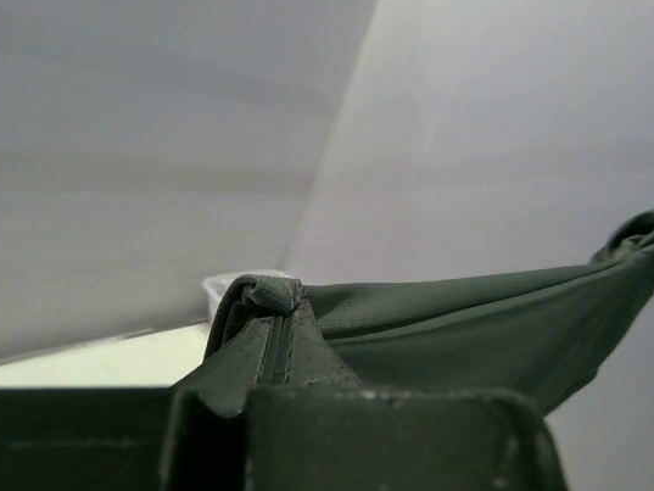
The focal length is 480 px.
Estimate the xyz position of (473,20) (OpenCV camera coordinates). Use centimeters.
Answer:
(27.2, -41.9, 90.5)

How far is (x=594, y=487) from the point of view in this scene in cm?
79.1

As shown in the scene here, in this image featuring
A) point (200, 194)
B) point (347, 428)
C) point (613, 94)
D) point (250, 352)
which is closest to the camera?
point (347, 428)

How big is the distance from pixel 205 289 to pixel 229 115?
0.410m

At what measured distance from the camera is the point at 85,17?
0.649 meters

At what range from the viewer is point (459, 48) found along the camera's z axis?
3.032 ft

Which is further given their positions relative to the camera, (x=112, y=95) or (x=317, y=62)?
(x=317, y=62)

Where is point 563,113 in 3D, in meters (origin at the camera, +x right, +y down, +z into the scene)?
(0.395, -0.220, 0.818)

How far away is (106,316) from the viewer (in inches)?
36.77

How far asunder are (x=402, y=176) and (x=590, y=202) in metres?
0.361

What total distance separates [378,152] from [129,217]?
536 mm

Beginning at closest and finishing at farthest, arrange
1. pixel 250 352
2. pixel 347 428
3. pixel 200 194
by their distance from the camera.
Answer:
pixel 347 428
pixel 250 352
pixel 200 194

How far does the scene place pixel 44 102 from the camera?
665mm

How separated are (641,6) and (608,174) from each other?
24.9 cm

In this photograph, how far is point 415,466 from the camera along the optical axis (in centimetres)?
3.1

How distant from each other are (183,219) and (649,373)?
2.765 feet

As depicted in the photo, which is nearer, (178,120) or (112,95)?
(112,95)

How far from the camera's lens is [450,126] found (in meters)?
0.949

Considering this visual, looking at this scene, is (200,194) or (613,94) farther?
(200,194)

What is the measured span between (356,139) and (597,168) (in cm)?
49.4

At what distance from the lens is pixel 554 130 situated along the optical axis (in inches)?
32.69

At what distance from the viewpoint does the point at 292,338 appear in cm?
10.7

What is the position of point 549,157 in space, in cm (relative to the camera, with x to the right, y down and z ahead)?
(38.2, -15.0, 83.7)
